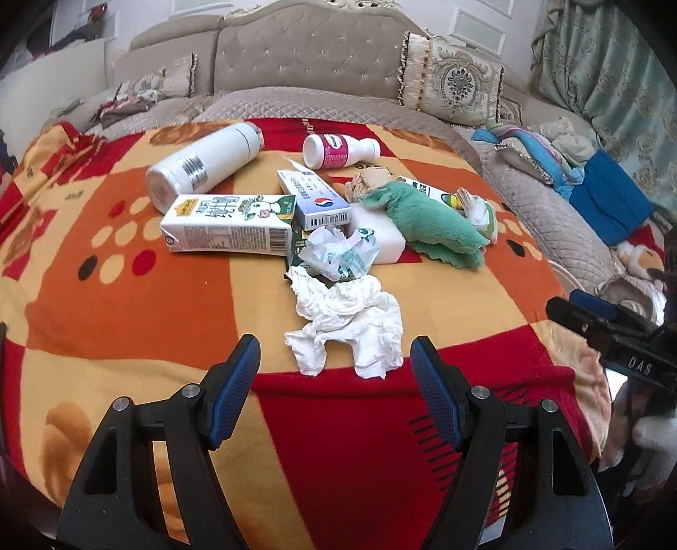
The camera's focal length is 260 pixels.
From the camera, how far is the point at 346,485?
4.7 inches.
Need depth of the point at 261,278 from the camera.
8.3 inches.
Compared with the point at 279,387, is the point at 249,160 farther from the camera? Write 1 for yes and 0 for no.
1
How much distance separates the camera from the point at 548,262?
11.6 inches.
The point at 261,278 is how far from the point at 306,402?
4.2 inches.
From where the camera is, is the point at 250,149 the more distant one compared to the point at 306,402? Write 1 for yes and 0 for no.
1
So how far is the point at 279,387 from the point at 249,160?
11.4 inches.
